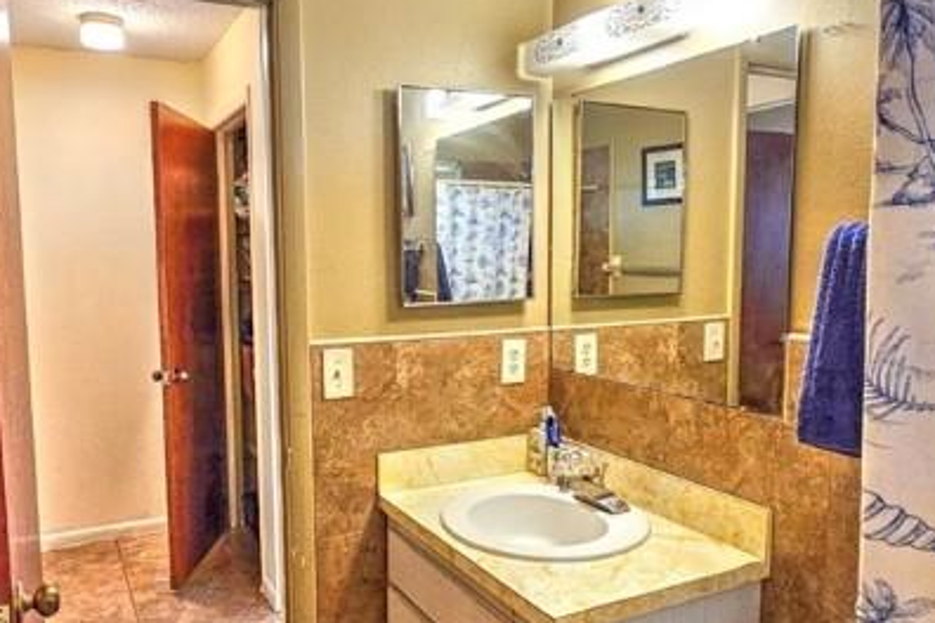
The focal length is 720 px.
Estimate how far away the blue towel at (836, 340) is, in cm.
102.6
